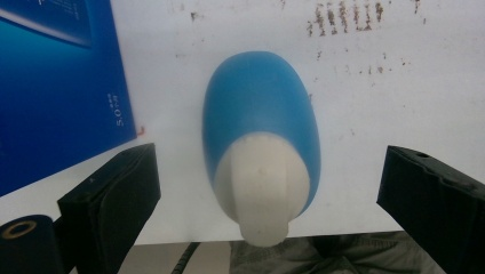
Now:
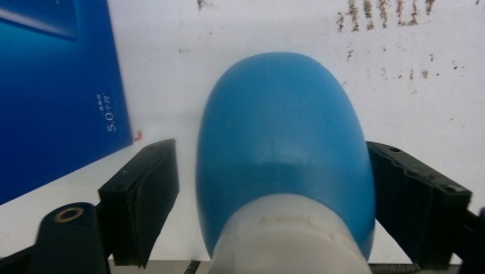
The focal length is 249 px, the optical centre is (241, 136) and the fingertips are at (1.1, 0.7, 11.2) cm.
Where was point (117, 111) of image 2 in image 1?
[123, 108]
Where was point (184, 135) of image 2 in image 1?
[183, 128]
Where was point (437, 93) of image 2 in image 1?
[391, 85]
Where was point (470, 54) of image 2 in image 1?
[414, 52]
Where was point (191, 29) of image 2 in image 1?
[186, 37]
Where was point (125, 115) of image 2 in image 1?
[129, 113]
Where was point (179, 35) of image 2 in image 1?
[175, 43]
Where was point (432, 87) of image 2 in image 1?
[387, 80]
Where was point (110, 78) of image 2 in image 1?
[116, 80]
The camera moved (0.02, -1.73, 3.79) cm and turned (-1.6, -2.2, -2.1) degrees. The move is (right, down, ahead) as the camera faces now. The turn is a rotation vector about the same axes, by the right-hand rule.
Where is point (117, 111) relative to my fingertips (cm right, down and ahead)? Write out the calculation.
Same point in image 1: (123, 108)
Lens distortion: small
Without the rotation = (123, 108) rotated by (1.6, 2.2, 2.1) degrees = (135, 97)
Shift in x = 135 - 117 = 18 px
Pixels from centre = 135 - 241 = -106 px
Depth = (focal length * move right - pixels from centre * move ahead) / shift = (249 * 0.02 - (-106) * 3.79) / 18 = (4.98 - (-401.74)) / 18 = 406.72 / 18 = 22.6 cm
Right of the camera = (x - centre x) * depth / focal length = (117 - 241) * 22.6 / 249 = -11.3 cm
Down from the camera = (y - centre y) * depth / focal length = (111 - 136) * 22.6 / 249 = -2.3 cm
From the fingertips = (right, down, depth) - fingertips = (-11.3, -2.3, 22.6) - (1.1, 0.7, 11.2) = (-12.4, -3.0, 11.4) cm
Between the fingers? no
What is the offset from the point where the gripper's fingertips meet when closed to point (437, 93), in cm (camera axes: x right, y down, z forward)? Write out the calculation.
Same point in image 1: (391, 85)
Lens distortion: small
Without the rotation = (391, 85) rotated by (1.6, 2.2, 2.1) degrees = (407, 82)
Shift in x = 407 - 437 = -30 px
Pixels from centre = 407 - 241 = 166 px
Depth = (focal length * move right - pixels from centre * move ahead) / shift = (249 * 0.02 - 166 * 3.79) / (-30) = (4.98 - 629.14) / (-30) = -624.16 / (-30) = 20.8 cm
Right of the camera ≈ 16.6 cm
Down from the camera ≈ -3.7 cm
From the fingertips = (right, down, depth) - fingertips = (16.6, -3.7, 20.8) - (1.1, 0.7, 11.2) = (15.5, -4.4, 9.6) cm
Between the fingers? no
